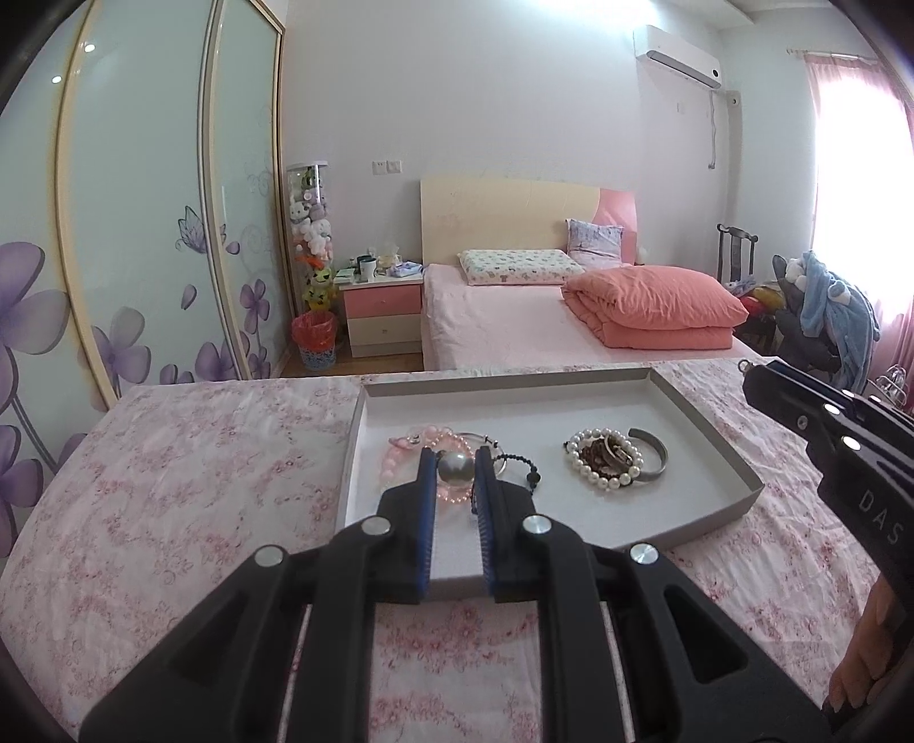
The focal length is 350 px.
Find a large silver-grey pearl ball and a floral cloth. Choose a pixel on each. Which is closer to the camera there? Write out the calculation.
Large silver-grey pearl ball: at (455, 465), depth ~ 11.8 cm
Floral cloth: at (484, 267), depth ~ 171.9 cm
Comparison: 11.8 < 171.9
Answer: large silver-grey pearl ball
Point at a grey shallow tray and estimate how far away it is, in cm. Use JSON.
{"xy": [709, 486], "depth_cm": 23.9}
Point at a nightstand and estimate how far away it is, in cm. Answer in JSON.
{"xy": [385, 308], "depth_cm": 188.1}
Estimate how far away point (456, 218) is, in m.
1.950
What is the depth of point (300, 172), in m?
1.615
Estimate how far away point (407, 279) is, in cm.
184.1
